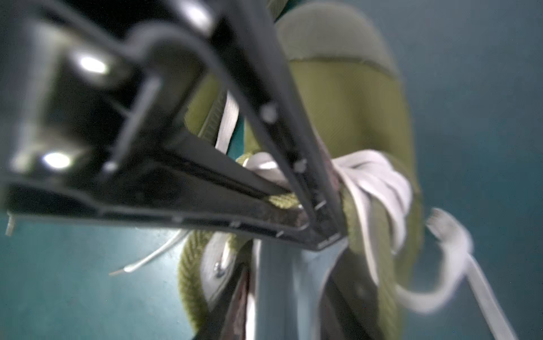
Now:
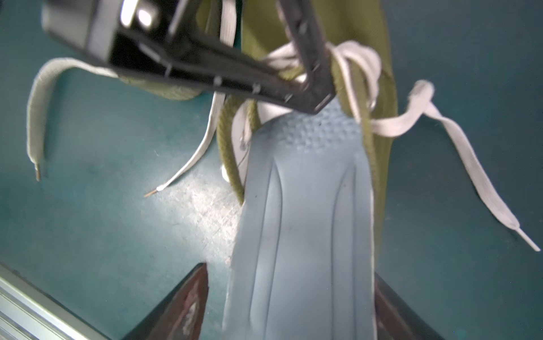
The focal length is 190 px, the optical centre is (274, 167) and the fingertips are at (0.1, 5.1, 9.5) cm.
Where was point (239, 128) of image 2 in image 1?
[214, 255]
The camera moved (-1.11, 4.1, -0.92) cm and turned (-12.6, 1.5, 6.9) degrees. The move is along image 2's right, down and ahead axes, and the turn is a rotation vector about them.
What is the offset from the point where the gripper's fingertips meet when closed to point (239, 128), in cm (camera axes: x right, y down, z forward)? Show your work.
Same point in image 1: (214, 255)
Lens distortion: small, but non-square pixels can throw off triangulation
Depth ≈ 10.0 cm
Right of the camera = (x - centre x) × depth / focal length = (239 - 274) × 10.0 / 190 = -1.8 cm
Down from the camera = (y - centre y) × depth / focal length = (128 - 167) × 10.0 / 190 = -2.1 cm
Offset = (right, down, depth) - fingertips = (-1.8, -2.1, 10.0) - (0.1, 5.1, 9.5) = (-1.9, -7.2, 0.5) cm
Between the fingers? no
